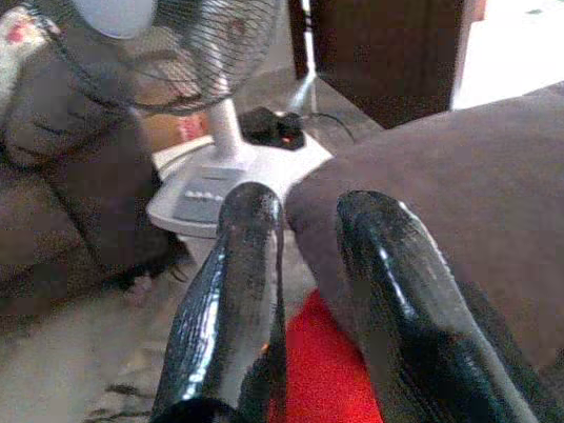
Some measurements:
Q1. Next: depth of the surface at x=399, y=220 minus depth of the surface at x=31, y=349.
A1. -90.4 cm

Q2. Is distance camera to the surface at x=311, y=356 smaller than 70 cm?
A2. yes

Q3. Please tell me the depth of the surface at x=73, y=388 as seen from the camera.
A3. 89.5 cm

